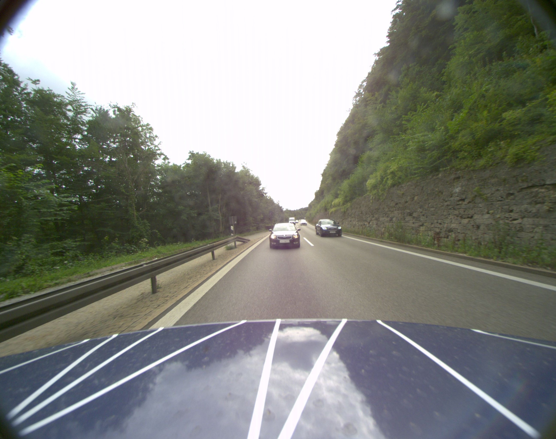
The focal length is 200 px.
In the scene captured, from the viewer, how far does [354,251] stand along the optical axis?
974 centimetres

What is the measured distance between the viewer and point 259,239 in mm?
19142

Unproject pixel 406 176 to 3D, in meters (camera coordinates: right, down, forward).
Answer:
(8.89, -3.15, 13.65)

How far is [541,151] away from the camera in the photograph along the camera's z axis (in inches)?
241

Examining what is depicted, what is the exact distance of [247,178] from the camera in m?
31.1

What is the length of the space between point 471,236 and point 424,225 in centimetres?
302

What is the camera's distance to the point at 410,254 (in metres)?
8.78

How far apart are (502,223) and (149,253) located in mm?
19010

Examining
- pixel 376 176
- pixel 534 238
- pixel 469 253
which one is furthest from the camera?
pixel 376 176

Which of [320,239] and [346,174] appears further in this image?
[346,174]

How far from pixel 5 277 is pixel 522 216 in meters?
20.0

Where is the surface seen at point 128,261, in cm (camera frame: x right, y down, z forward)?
(-866, 227, 1121)

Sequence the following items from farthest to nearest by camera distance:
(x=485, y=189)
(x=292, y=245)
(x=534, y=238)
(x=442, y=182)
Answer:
(x=292, y=245)
(x=442, y=182)
(x=485, y=189)
(x=534, y=238)

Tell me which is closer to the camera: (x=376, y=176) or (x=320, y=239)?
(x=320, y=239)

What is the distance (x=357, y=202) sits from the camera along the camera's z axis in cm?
2188

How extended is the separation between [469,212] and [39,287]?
54.8 feet

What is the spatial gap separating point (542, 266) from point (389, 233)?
7.54 metres

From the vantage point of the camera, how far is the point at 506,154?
279 inches

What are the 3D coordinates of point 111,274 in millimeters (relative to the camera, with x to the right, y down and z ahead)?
(-7973, 2512, 9289)

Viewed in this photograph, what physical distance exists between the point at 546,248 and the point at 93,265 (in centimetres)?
1864

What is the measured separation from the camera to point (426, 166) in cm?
1081

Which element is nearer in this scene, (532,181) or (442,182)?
(532,181)

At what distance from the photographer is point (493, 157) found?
7.59m
